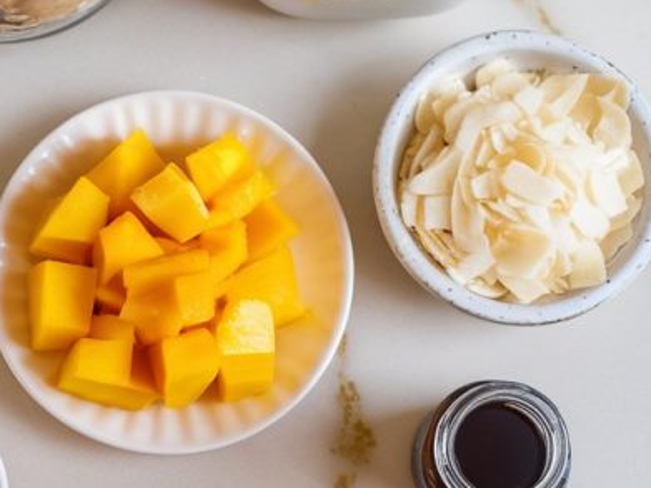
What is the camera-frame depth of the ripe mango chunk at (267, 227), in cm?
68.2
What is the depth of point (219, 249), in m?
0.675
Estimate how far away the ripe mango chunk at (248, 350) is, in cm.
66.3
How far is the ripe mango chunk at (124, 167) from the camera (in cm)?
68.3
